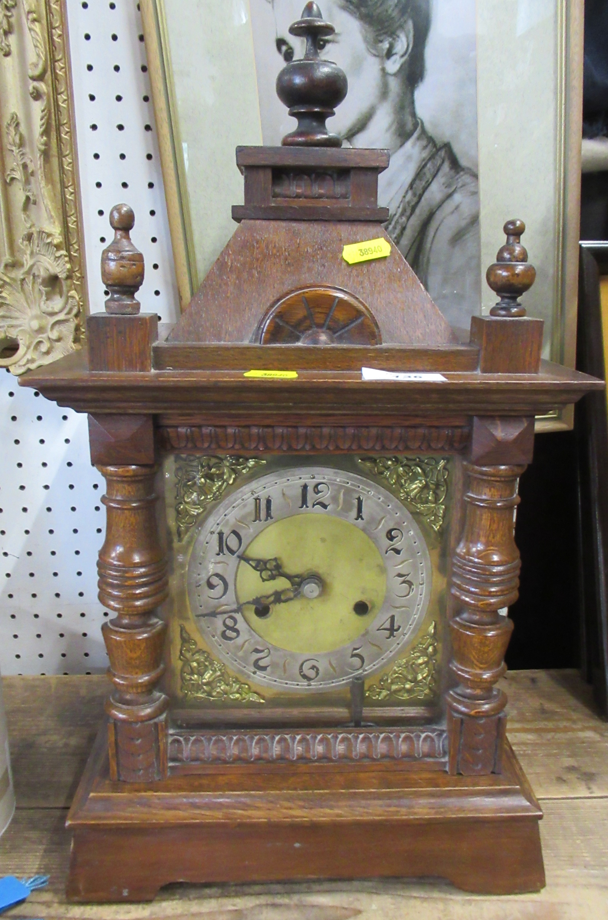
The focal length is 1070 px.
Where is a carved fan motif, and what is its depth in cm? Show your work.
Position in the image: (318, 319)
Edges: (262, 319), (374, 319)
Apparent size = 374 - 262 = 112 px
Actual size: about 5.8 cm
Depth = focal length * actual size / apparent size = 1070 * 5.8 / 112 = 55.4 cm
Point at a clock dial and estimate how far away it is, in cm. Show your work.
Position in the image: (309, 578)
Edges: (189, 594), (429, 563)
Apparent size = sqrt((429 - 189)^2 + (594 - 563)^2) = 242 px
Actual size: about 13.1 cm
Depth = focal length * actual size / apparent size = 1070 * 13.1 / 242 = 57.9 cm
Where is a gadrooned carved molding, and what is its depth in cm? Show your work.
Position in the image: (310, 439)
Edges: (158, 439), (467, 439)
Apparent size = 467 - 158 = 309 px
Actual size: about 16.0 cm
Depth = focal length * actual size / apparent size = 1070 * 16.0 / 309 = 55.4 cm
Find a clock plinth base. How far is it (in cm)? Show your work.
Position in the image: (303, 826)
Edges: (75, 830), (542, 815)
Apparent size = sqrt((542 - 75)^2 + (830 - 815)^2) = 467 px
Actual size: about 25.3 cm
Depth = focal length * actual size / apparent size = 1070 * 25.3 / 467 = 58.0 cm
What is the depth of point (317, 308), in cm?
55.0
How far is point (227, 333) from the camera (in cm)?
55.7
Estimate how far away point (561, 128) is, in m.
0.675
